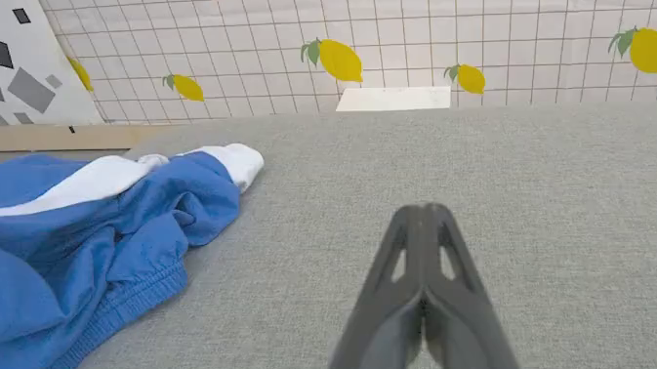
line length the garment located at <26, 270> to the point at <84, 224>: 4.9 centimetres
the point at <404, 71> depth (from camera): 95.2 centimetres
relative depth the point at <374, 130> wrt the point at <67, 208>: 14.4 centimetres
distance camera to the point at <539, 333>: 23.0 centimetres
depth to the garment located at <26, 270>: 25.9 centimetres
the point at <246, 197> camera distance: 37.6 centimetres
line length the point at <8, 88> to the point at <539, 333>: 130.0 centimetres
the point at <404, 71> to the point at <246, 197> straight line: 65.9 centimetres
